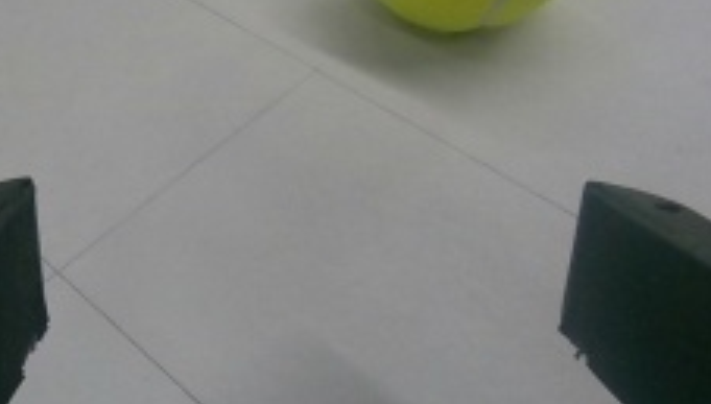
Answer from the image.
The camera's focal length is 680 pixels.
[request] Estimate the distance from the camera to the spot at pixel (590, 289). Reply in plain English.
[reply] 99 mm, roughly.
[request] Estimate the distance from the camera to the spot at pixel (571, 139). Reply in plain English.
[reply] 191 mm, roughly.
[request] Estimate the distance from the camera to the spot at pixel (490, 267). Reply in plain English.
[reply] 161 mm, roughly.
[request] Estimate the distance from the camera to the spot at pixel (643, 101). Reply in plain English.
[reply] 204 mm, roughly.
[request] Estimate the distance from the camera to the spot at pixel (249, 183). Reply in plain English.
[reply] 167 mm, roughly.
